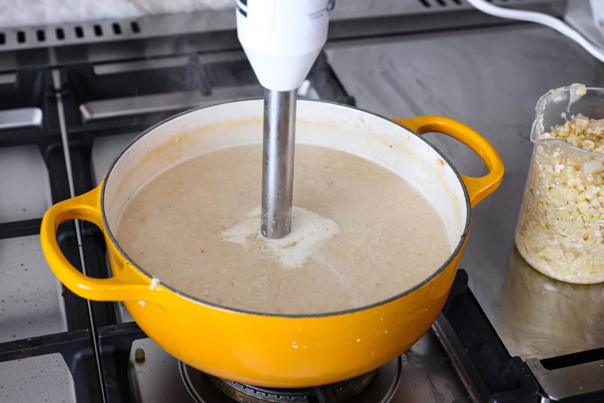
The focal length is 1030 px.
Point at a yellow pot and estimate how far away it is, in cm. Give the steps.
Pixel: (261, 332)
Opposite edges: (58, 277), (501, 179)
Apparent span = sqrt((501 - 58)**2 + (277 - 179)**2) = 454 px
Physical span ~ 35.3 cm
Distance from the camera = focal length * physical span / apparent span = 1030 * 35.3 / 454 = 80.1 cm
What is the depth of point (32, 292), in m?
0.983
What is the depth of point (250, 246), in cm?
90.6
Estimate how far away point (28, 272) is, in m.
1.004
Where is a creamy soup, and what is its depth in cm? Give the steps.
Pixel: (297, 267)
Opposite edges: (118, 226), (449, 241)
Apparent span = sqrt((449 - 118)**2 + (241 - 226)**2) = 331 px
Physical span ~ 29.8 cm
Distance from the camera = focal length * physical span / apparent span = 1030 * 29.8 / 331 = 92.7 cm
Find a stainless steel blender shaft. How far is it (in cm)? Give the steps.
Pixel: (278, 162)
Opposite edges: (275, 238), (281, 91)
Apparent span = sqrt((281 - 275)**2 + (238 - 91)**2) = 147 px
Physical span ~ 12.2 cm
Distance from the camera = focal length * physical span / apparent span = 1030 * 12.2 / 147 = 85.5 cm
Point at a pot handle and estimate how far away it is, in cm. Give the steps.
Pixel: (72, 273)
Opposite edges: (53, 206), (117, 300)
Apparent span = sqrt((117 - 53)**2 + (300 - 206)**2) = 114 px
Physical span ~ 8.6 cm
Distance from the camera = focal length * physical span / apparent span = 1030 * 8.6 / 114 = 77.7 cm
